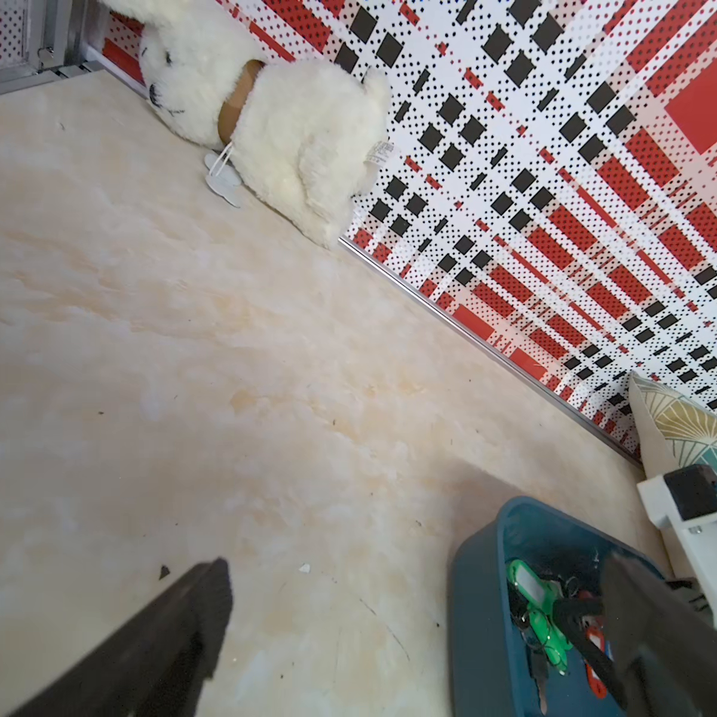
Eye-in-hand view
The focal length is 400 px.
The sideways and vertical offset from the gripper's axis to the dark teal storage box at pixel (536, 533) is 103 mm to the right and 188 mm down.
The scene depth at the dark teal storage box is 335 mm.
